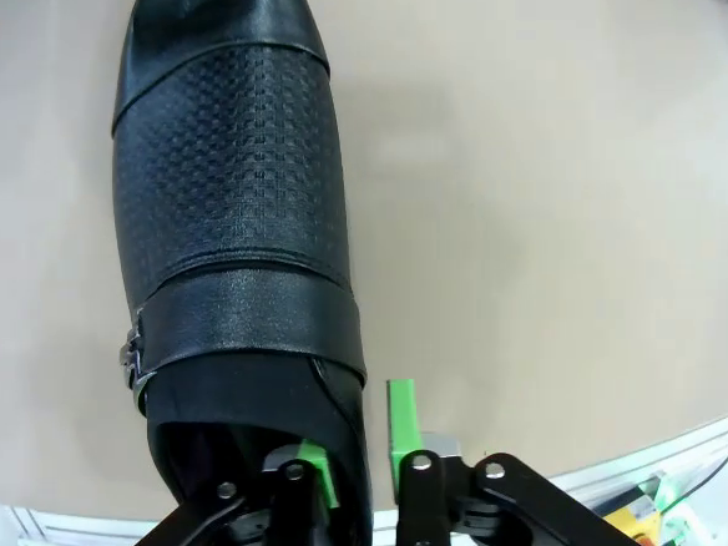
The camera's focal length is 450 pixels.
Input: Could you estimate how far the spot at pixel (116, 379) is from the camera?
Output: I'd say 20.2 centimeters.
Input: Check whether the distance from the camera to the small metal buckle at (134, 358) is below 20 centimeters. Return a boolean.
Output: True
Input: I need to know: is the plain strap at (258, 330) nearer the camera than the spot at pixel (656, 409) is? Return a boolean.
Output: True
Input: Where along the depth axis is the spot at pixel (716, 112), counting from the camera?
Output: 19.3 centimeters, roughly.
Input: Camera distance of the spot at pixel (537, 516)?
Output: Looks like 8.2 centimeters.
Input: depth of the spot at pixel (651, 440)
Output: Close to 25.0 centimeters.
